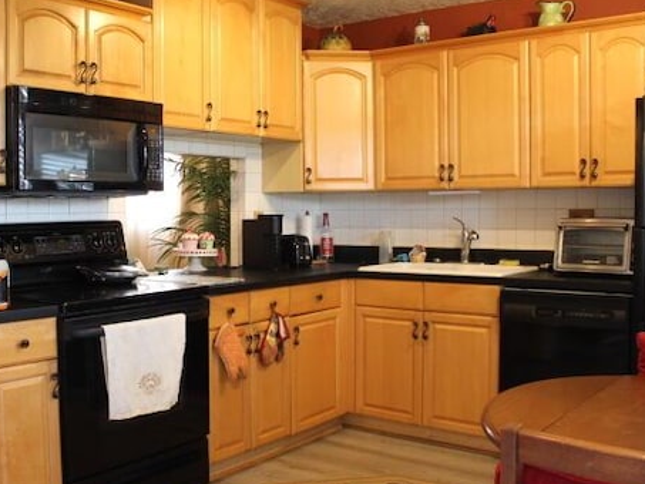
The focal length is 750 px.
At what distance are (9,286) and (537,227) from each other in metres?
2.82

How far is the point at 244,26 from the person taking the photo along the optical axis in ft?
12.9

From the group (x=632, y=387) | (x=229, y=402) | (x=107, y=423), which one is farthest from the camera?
(x=229, y=402)

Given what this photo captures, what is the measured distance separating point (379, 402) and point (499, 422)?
2.54 meters

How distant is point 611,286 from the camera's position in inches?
136

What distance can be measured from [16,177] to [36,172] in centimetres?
9

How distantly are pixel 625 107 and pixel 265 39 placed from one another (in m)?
1.87

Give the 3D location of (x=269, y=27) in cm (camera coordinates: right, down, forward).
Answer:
(-29, -117, 409)

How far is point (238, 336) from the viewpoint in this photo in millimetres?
3436

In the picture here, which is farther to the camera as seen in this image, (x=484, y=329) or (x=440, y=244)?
(x=440, y=244)

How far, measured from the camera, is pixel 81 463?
273cm

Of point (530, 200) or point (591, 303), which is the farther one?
point (530, 200)

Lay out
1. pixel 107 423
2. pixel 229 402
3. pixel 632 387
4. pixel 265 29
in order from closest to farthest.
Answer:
pixel 632 387
pixel 107 423
pixel 229 402
pixel 265 29

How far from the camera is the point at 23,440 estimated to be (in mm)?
2566

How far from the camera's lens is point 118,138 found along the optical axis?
126 inches

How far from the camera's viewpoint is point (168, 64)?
350 centimetres

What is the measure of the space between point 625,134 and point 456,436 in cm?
174

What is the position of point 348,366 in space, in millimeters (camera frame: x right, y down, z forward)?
(140, 690, 4172)

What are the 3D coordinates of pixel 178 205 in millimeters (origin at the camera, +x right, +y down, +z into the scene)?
(-897, -227, 4629)

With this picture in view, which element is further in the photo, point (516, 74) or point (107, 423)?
point (516, 74)

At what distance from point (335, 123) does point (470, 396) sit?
1723 mm

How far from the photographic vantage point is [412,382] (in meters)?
4.01

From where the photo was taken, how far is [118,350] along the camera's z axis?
109 inches
